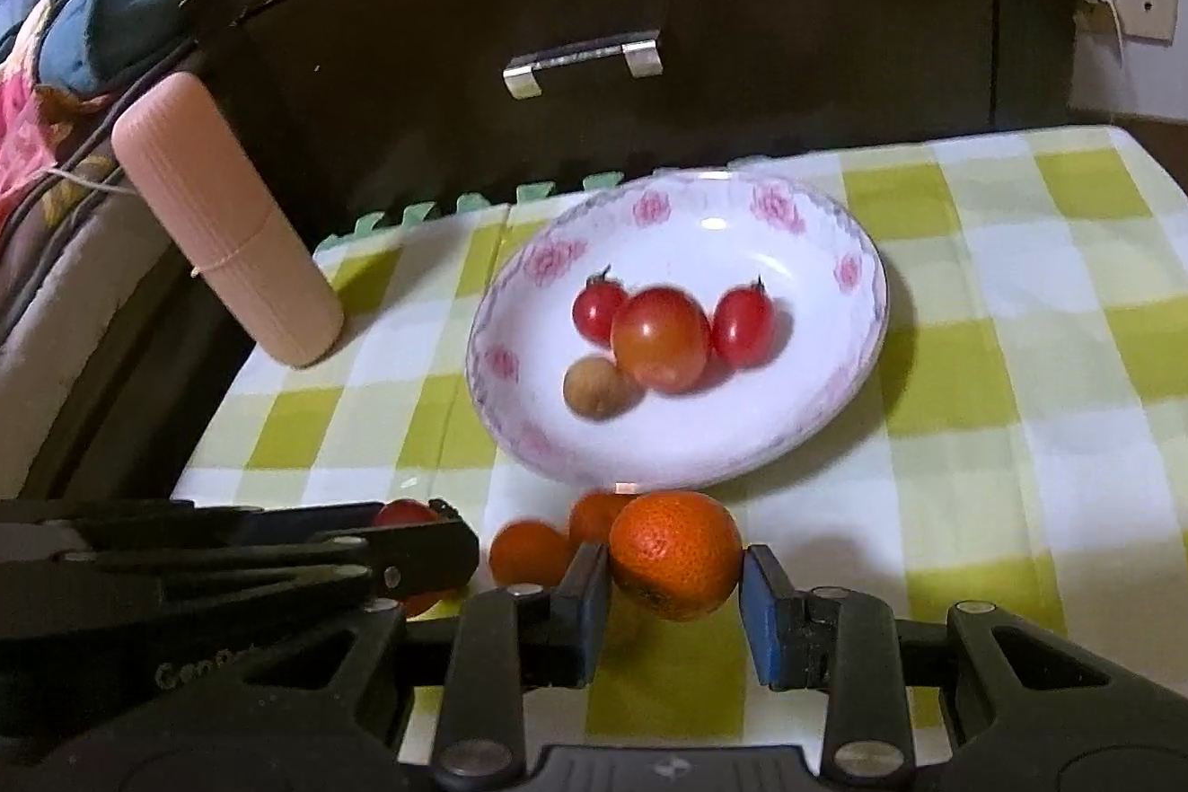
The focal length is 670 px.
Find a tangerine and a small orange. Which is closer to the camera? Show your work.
Tangerine: pixel (593, 504), depth ≈ 23.8 cm
Small orange: pixel (677, 549), depth ≈ 13.2 cm
Comparison: 13.2 < 23.8
Answer: small orange
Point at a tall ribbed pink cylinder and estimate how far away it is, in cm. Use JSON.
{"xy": [179, 152], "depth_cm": 23.6}
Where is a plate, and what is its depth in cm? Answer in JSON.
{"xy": [708, 233], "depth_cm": 32.7}
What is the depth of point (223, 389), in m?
0.372
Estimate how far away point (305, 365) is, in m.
0.361
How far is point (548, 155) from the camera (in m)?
0.391
